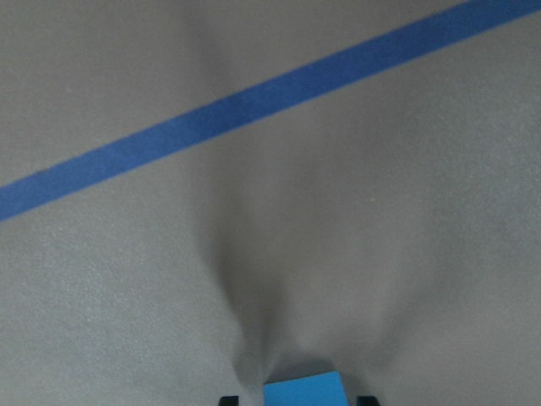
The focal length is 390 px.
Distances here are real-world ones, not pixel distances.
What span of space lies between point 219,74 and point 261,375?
120 millimetres

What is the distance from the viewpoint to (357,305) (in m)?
0.15

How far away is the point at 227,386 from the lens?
165mm

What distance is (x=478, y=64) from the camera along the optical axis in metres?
0.13

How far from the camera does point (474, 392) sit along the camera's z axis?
176mm

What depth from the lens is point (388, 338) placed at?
0.16 meters

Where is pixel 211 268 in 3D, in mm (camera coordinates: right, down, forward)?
(-22, 23, 146)

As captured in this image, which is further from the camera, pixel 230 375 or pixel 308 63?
pixel 230 375

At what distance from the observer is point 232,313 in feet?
0.50

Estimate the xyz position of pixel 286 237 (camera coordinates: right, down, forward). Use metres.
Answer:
(0.006, 0.012, 0.144)

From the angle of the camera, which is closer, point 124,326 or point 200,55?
point 200,55

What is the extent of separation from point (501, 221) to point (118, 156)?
0.455 ft

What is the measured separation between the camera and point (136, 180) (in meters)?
0.13

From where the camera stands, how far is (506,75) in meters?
0.13

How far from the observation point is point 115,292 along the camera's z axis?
146 millimetres

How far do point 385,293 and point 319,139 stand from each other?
67 millimetres

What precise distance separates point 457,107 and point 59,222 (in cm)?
14.1

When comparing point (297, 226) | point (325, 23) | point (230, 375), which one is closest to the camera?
point (325, 23)

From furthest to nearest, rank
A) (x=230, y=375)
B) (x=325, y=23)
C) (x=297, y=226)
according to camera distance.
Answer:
(x=230, y=375)
(x=297, y=226)
(x=325, y=23)

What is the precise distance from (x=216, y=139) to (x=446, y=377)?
142mm

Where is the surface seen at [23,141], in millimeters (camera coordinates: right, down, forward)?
(-80, -21, 127)

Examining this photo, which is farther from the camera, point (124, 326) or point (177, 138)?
point (124, 326)

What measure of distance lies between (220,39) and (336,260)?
86 millimetres
